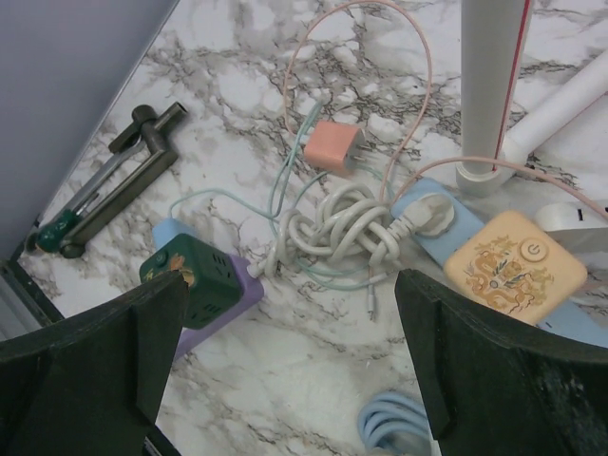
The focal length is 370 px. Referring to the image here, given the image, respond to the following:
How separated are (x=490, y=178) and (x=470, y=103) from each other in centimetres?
9.1

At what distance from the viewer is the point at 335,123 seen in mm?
349

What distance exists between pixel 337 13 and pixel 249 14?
0.409 ft

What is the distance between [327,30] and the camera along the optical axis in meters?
0.41

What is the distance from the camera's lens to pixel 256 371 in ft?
1.12

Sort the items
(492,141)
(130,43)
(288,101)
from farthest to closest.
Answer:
(130,43), (288,101), (492,141)

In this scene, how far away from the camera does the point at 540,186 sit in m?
0.29

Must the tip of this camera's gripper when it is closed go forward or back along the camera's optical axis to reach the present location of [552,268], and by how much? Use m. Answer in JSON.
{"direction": "forward", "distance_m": 0.049}

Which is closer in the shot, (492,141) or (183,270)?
(492,141)

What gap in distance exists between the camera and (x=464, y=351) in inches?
3.47

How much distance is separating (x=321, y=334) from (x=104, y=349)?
25.6 centimetres

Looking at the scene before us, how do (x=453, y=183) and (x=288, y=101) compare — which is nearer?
(x=453, y=183)

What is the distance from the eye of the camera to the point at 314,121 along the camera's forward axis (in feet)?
1.28

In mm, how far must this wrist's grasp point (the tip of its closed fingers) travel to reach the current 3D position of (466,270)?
119

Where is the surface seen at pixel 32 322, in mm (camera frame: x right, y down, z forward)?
(-358, 121, 481)

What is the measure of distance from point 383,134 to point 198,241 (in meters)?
0.20

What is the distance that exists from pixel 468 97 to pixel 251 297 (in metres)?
0.24

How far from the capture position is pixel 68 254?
45.8 cm

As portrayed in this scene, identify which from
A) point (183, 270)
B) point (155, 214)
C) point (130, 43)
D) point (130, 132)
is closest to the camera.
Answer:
point (183, 270)

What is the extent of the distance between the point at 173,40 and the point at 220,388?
1.501 ft

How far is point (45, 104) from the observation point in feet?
1.70

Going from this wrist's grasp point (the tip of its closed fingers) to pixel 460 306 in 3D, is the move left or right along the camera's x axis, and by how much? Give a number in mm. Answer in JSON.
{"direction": "right", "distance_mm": 47}

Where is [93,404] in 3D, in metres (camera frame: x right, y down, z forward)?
(-0.049, 0.040, 0.085)

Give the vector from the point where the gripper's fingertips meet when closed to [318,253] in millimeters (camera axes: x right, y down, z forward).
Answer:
(16, -1, 156)

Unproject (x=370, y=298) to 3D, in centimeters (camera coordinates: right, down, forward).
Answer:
(5.4, 5.8, 31.6)

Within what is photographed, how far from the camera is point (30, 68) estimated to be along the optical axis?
0.49 m

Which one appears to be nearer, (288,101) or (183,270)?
(183,270)
